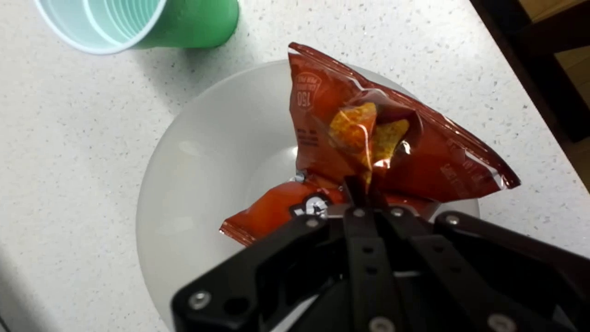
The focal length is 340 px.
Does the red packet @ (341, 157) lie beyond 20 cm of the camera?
nope
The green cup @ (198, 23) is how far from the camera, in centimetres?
22.4
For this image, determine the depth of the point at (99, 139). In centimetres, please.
34.5
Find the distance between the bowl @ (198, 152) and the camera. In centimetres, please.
25.8
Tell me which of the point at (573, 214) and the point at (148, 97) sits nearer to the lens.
point at (573, 214)
